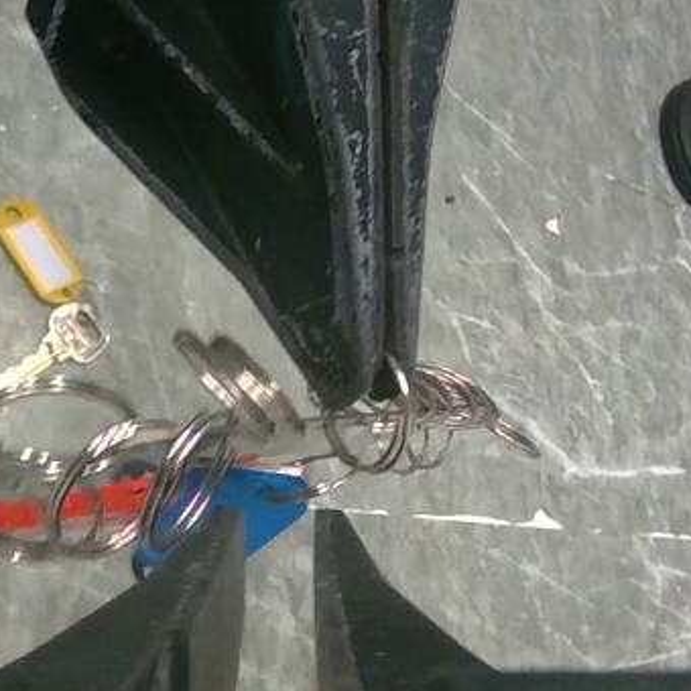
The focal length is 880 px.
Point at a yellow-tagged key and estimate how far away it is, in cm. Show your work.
Pixel: (25, 232)
Edges: (4, 204), (73, 300)
Size in the image = sqrt((73 - 4)**2 + (300 - 204)**2) = 118 px
True size ~ 4.9 cm
Depth = focal length * true size / size in the image = 880 * 4.9 / 118 = 36.5 cm
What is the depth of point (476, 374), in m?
0.478
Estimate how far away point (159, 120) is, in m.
0.148
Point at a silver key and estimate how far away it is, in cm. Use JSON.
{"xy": [74, 340], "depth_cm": 37.1}
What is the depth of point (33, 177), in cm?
37.7
